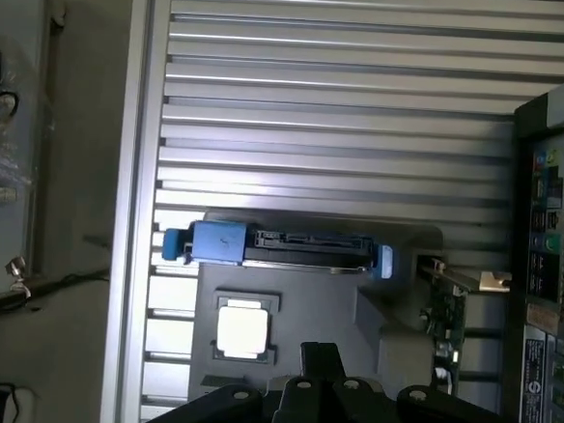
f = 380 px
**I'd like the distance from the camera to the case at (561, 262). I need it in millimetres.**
Close to 285 millimetres.

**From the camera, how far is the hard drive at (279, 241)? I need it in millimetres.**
198 millimetres from the camera.

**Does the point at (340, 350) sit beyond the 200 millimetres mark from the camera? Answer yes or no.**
Yes.

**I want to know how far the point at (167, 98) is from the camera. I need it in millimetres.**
About 369 millimetres.

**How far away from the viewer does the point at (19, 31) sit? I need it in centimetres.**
It's 106.9 centimetres away.

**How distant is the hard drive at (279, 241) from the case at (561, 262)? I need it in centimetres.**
They're about 23.4 centimetres apart.

